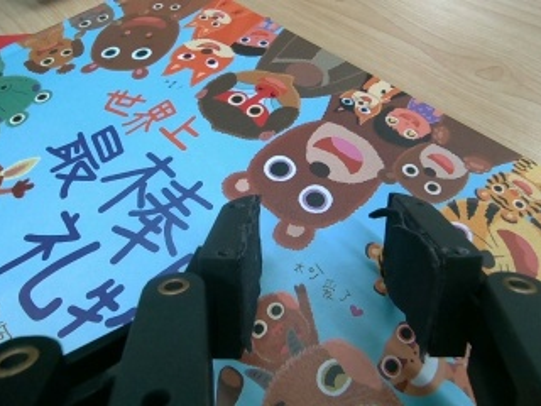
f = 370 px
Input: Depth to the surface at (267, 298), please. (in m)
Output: ~0.105 metres.
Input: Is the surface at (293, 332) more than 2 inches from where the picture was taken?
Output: Yes.
